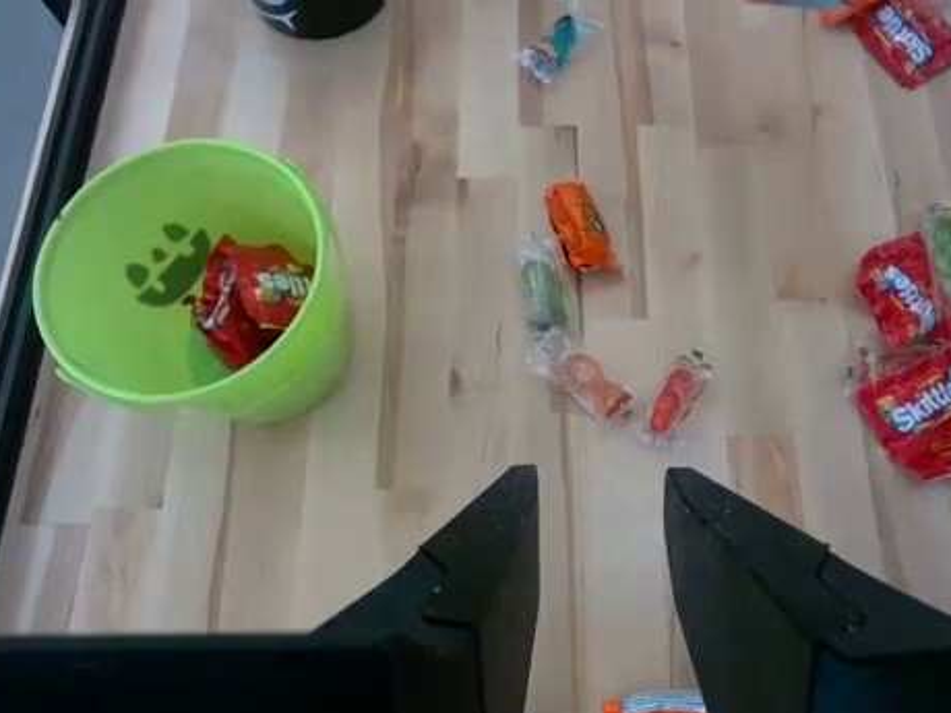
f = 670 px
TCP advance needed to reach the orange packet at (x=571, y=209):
370 mm
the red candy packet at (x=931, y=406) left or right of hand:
right
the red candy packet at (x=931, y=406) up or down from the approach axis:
down
